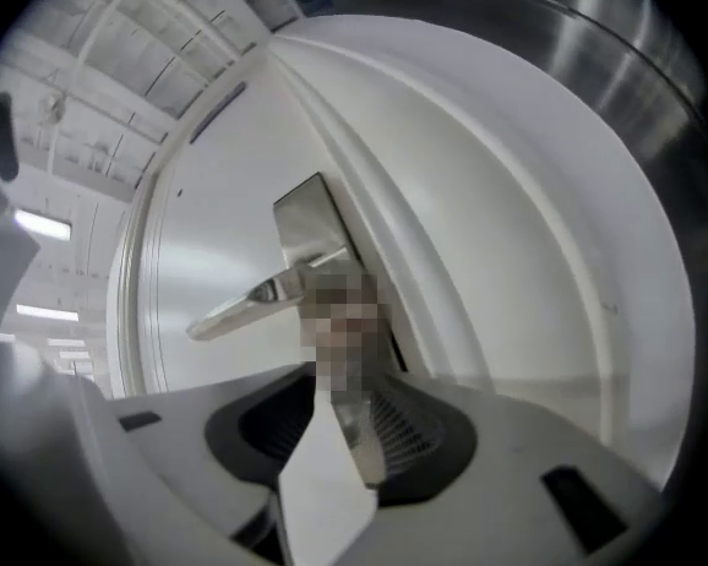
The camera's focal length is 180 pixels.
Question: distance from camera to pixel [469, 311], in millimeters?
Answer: about 96 mm

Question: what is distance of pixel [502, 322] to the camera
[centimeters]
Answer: about 8.6 cm

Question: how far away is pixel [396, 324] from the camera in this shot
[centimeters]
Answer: about 13.9 cm

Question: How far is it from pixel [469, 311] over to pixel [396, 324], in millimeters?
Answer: about 57 mm

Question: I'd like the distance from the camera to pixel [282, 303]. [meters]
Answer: about 0.120 m

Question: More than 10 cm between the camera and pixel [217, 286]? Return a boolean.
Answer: true

